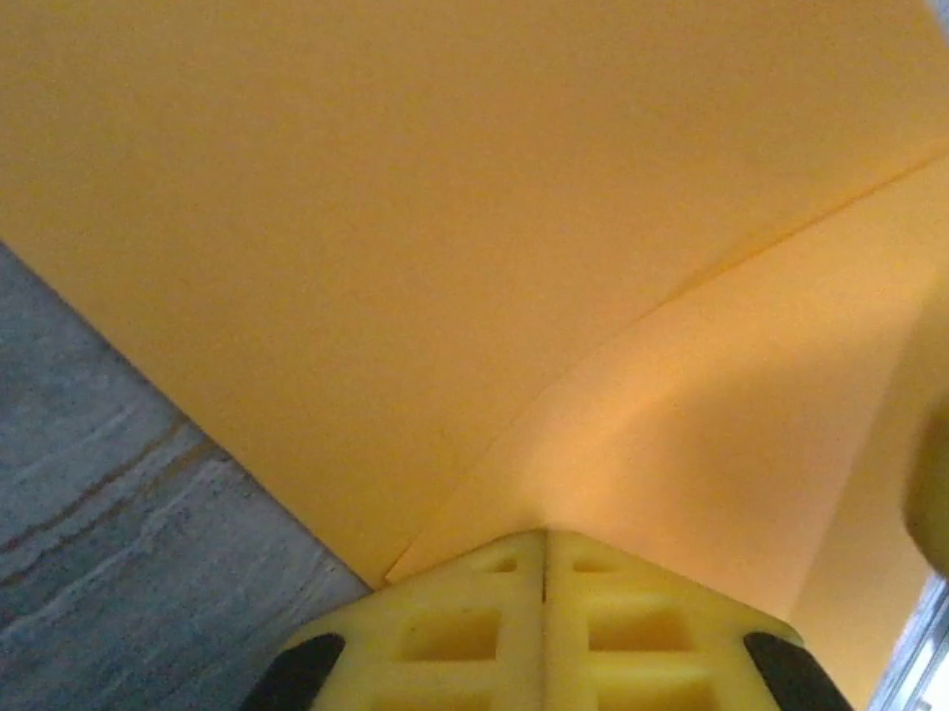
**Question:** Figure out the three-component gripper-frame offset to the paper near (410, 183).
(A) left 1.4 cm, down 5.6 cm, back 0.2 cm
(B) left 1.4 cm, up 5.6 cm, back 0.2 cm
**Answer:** B

